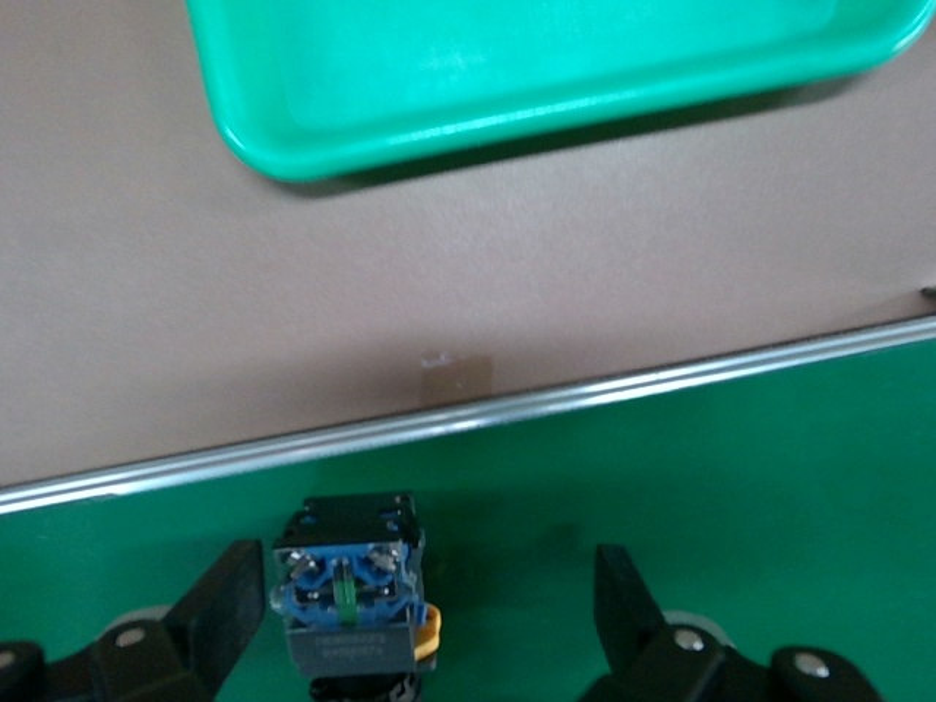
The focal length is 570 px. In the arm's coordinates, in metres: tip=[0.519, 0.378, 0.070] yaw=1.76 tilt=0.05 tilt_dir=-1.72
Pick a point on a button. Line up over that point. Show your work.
Button: pixel (351, 607)
Where the gripper would land: (434, 559)
Gap right in the image ≈ -0.018 m
Gap up in the image ≈ -0.001 m
Image right, in the arm's axes = (cos(yaw), sin(yaw)) = (cos(1.76), sin(1.76)) = (-0.188, 0.982)
Image up, in the arm's axes = (-sin(yaw), cos(yaw)) = (-0.982, -0.188)
Move = gap right × image right + gap up × image up = -0.018 × (-0.188, 0.982) + (-0.001) × (-0.982, -0.188) = (0.004, -0.017) m
Target = tip + move = (0.519, 0.378) + (0.004, -0.017) = (0.523, 0.361) m
Distance to move = √(0.004² + (-0.017)²) = 0.017 m
Already lined up (within 0.02 m)? 0.017 < 0.02, so yes
